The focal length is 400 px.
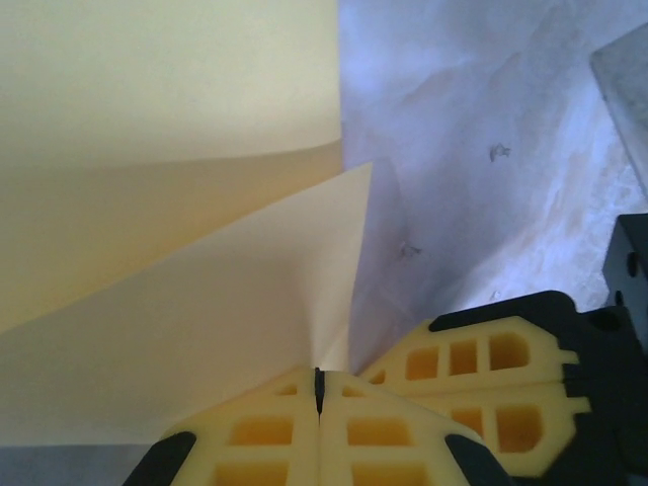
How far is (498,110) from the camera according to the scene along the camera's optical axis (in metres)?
0.130

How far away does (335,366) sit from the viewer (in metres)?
0.112

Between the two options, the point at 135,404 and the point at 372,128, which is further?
the point at 372,128

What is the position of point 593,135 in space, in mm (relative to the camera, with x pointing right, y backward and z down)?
(138, -196, -55)

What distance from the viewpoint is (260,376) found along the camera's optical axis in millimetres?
87

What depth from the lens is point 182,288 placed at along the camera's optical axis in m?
0.072

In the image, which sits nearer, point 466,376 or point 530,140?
point 466,376

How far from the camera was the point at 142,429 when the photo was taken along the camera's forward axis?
73 mm

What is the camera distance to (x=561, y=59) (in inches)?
5.80

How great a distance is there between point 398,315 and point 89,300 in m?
0.092

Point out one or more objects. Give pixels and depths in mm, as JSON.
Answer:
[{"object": "paper", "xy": [183, 203], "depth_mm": 70}]

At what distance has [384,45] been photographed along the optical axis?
8.9cm

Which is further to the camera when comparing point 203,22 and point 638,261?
point 638,261

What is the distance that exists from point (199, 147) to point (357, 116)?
0.127ft

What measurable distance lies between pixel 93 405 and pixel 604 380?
101mm

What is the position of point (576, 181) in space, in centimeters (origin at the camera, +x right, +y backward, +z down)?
(13.3, -20.2, -3.3)

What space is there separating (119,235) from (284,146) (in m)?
0.035

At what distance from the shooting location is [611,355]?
3.50 inches
